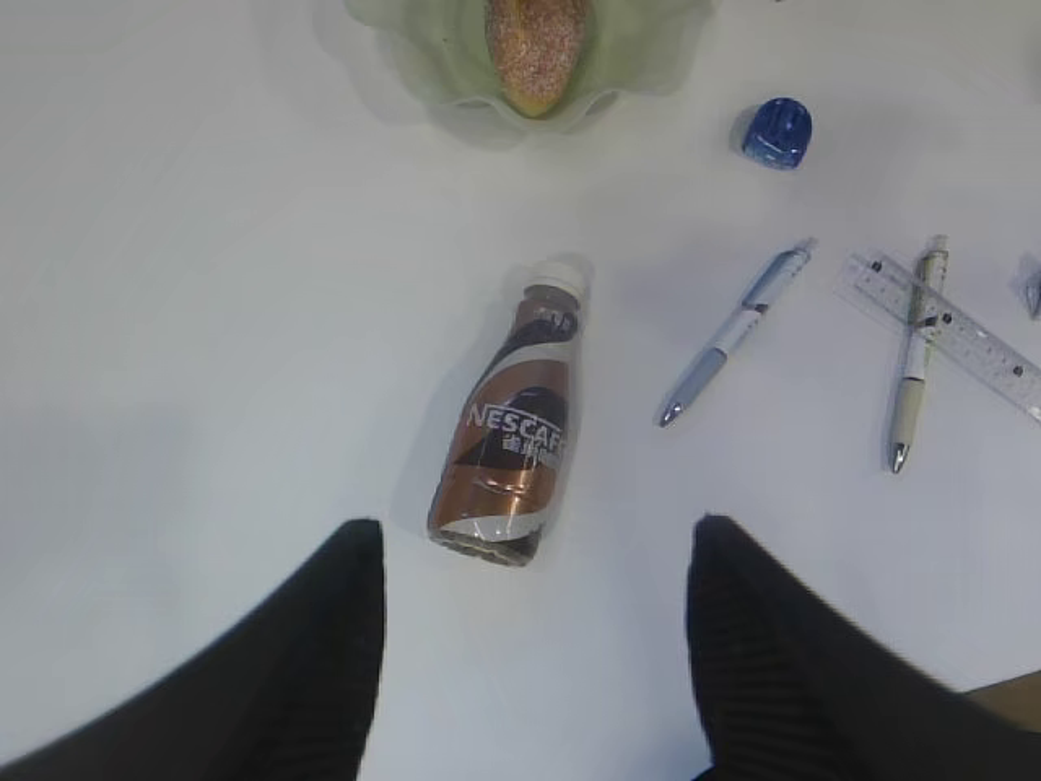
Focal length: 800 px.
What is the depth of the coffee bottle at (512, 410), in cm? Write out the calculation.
True size ≈ 5.7 cm
Endpoints: (468, 396), (572, 430)
Size in pixels = sqrt((572 - 468)^2 + (430 - 396)^2) = 109 px
Depth = focal length * true size / size in pixels = 800 * 5.7 / 109 = 41.8 cm
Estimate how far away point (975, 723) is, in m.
0.070
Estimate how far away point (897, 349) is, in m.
0.469
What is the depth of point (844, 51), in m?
0.524
